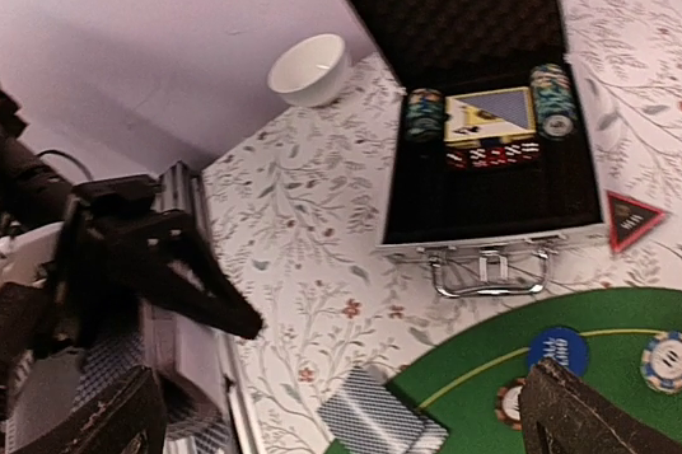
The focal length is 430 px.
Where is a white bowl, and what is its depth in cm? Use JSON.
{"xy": [304, 87], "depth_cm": 54.9}
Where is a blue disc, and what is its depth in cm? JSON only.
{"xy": [559, 343], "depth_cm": 28.3}
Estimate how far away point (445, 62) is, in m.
0.468
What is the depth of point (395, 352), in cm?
35.1
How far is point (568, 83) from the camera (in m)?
0.392
